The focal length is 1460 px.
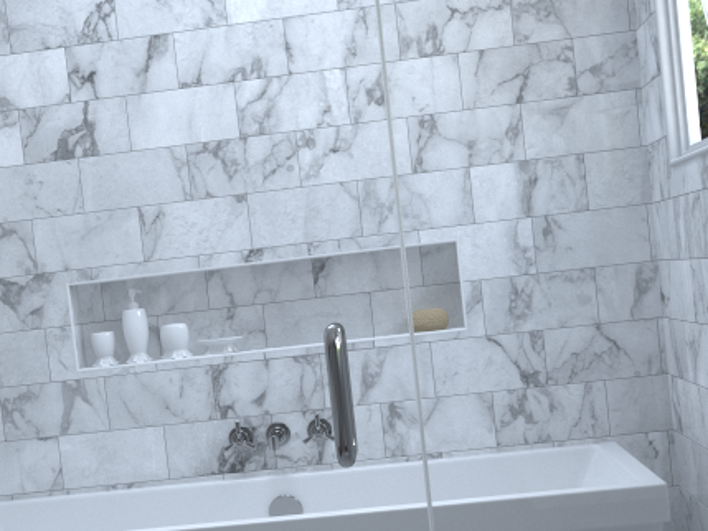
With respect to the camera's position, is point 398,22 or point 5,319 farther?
point 398,22

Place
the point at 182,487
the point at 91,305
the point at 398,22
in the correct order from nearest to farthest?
the point at 182,487 → the point at 91,305 → the point at 398,22

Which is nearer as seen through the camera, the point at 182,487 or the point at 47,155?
the point at 182,487

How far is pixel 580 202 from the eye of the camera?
249 inches

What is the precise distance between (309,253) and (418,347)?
60 cm

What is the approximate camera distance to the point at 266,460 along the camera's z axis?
577 centimetres

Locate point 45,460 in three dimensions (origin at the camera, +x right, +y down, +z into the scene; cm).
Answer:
(-125, 79, 580)

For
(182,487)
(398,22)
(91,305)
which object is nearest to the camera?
(182,487)

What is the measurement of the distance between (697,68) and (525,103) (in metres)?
7.94

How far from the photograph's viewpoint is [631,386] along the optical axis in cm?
605

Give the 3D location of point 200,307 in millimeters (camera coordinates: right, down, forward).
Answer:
(-644, 176, 6116)

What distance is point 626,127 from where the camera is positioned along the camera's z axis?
21.2 ft

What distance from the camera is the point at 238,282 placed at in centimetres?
616

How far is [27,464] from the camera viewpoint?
580cm

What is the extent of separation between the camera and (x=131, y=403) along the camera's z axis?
587 cm

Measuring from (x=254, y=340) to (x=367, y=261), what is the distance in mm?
590

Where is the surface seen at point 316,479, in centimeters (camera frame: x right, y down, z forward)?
(-15, 84, 571)

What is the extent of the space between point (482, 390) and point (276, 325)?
89 cm

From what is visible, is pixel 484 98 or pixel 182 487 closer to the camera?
pixel 182 487

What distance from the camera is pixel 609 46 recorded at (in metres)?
6.59

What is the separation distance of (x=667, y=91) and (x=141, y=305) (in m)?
2.35

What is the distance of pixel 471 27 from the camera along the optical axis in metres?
6.58

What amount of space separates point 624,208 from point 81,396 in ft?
7.93
